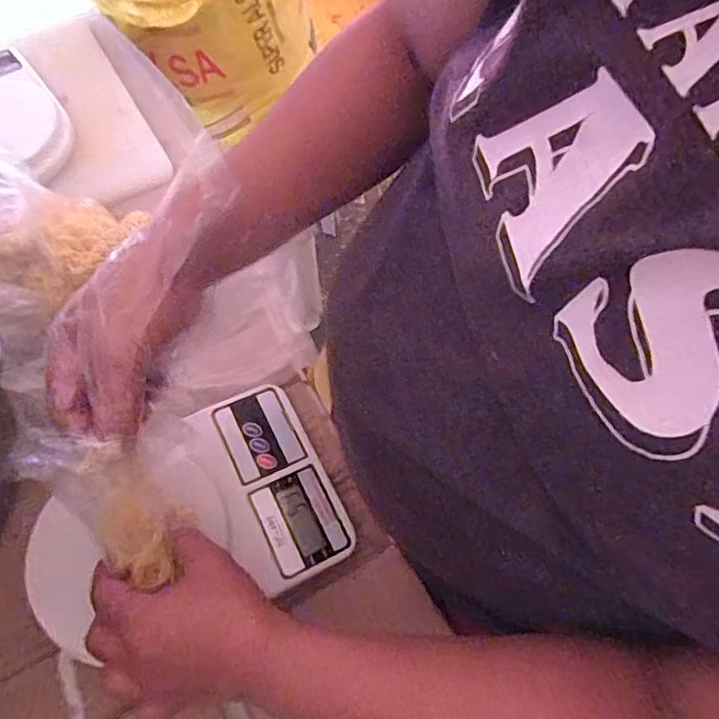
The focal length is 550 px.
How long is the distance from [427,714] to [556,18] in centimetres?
28.6

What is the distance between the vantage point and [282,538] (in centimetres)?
41.3

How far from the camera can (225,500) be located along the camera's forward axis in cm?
41.1

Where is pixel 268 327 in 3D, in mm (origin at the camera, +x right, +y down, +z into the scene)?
(-77, -28, 465)

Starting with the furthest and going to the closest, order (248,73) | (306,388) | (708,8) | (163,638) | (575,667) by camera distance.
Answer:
1. (248,73)
2. (306,388)
3. (163,638)
4. (575,667)
5. (708,8)

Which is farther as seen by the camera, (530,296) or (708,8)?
(530,296)

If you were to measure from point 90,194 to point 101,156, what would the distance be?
0.06m

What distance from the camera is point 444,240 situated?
0.24 m

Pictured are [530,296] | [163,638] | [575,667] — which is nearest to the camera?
[530,296]

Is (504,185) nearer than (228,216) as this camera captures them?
Yes

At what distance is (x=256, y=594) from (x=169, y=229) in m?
0.21

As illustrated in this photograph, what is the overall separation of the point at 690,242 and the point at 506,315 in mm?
73

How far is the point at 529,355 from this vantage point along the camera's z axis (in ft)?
0.67

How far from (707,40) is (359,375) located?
7.39 inches

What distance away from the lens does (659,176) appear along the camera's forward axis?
0.15 meters

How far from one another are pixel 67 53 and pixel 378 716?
0.69 m

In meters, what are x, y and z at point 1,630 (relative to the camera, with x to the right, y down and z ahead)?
(-0.257, 0.194, 0.395)

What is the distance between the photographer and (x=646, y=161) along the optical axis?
5.88 inches

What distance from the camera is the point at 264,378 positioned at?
1.542 ft

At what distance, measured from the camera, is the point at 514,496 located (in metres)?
0.23

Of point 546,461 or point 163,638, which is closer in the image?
point 546,461

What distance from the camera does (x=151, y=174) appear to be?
570mm

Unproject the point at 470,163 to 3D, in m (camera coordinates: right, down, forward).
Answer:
(0.042, -0.075, 0.209)
